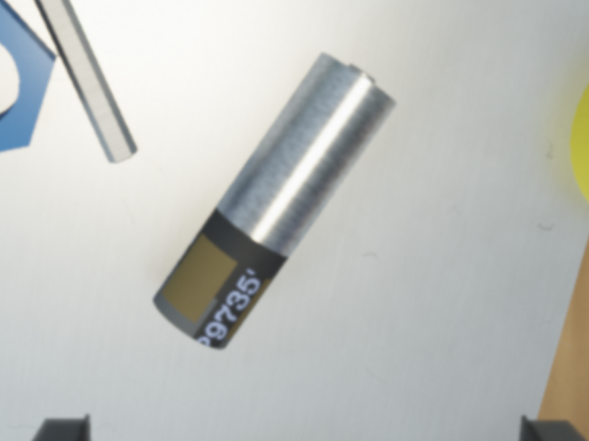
Camera-to-battery @ column 273, row 201 range, in cm?

About 21.1 cm.

From this vantage point, how far off is pixel column 451, row 7, in cm?

I'd say 22.8 cm.

I'd like the distance from the camera to pixel column 2, row 436. Use cm.

23.5 cm, roughly.

